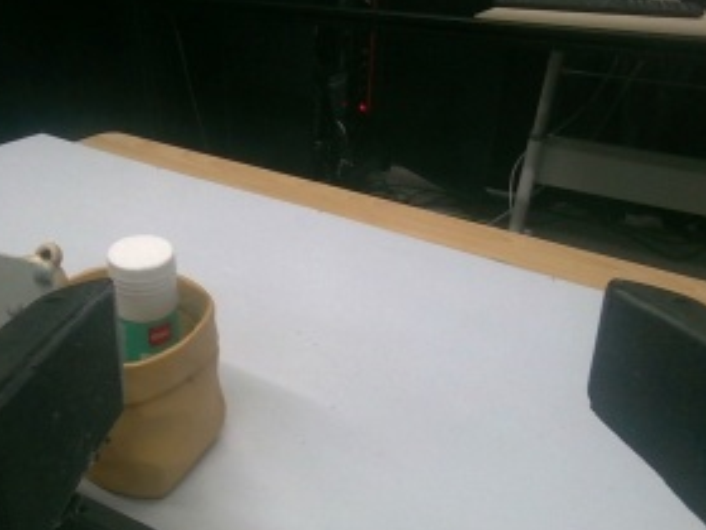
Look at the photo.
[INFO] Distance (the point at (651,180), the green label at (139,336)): 169.1 centimeters
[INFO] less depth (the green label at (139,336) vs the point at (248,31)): the green label at (139,336)
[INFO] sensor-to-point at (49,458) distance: 6.4 centimeters
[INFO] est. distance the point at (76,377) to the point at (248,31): 156.9 centimeters
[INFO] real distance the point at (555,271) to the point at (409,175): 178.8 centimeters
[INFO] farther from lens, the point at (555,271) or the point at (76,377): the point at (555,271)
